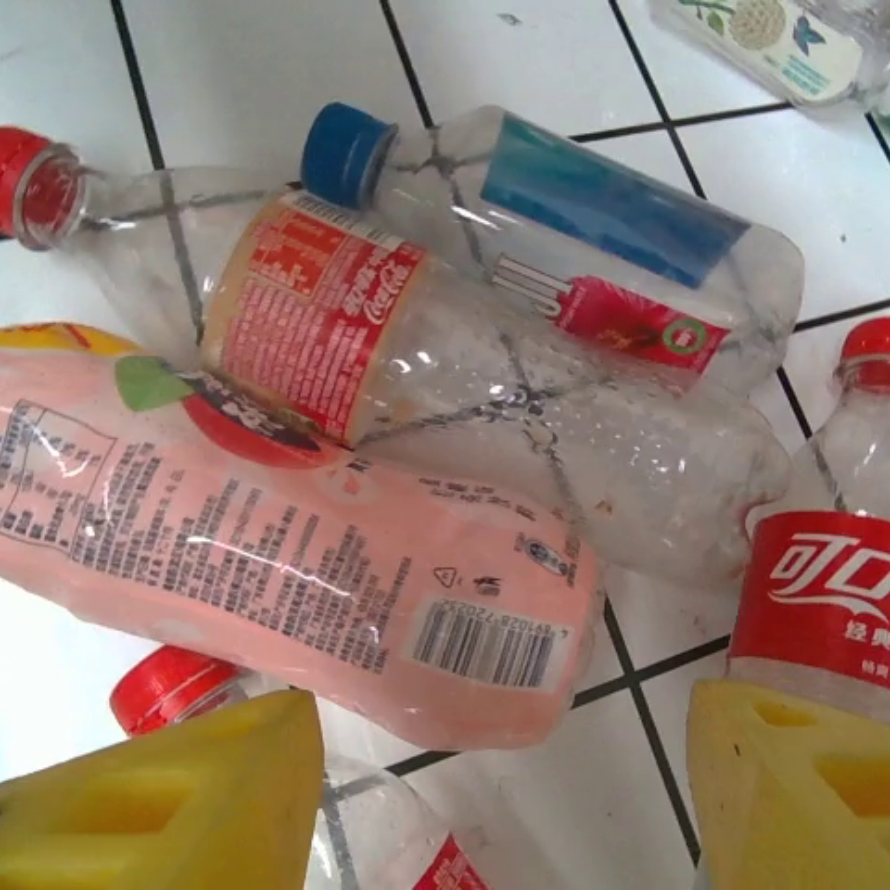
1. Estimate the actual length of the red cap located at <175, 677>. (in centimeters) Reply in plain English.
I'd put the red cap located at <175, 677> at 2.7 cm.
2. need width of the red cap located at <175, 677>
(in centimeters) Reply in plain English.
Looks like 1.7 cm.
